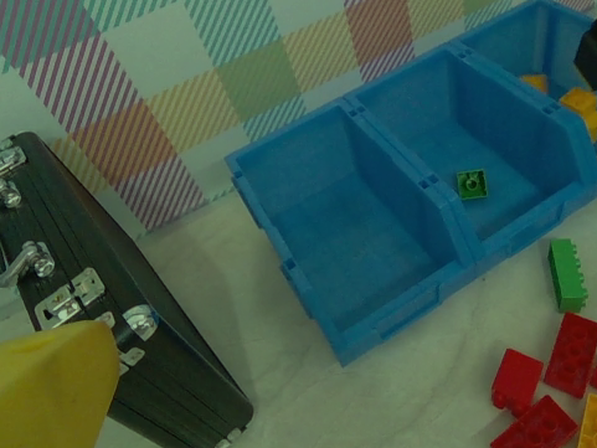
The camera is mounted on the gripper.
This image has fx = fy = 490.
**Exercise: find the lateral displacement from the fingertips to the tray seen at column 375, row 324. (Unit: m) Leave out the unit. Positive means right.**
0.018

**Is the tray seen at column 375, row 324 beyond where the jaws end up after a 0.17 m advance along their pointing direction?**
Yes.

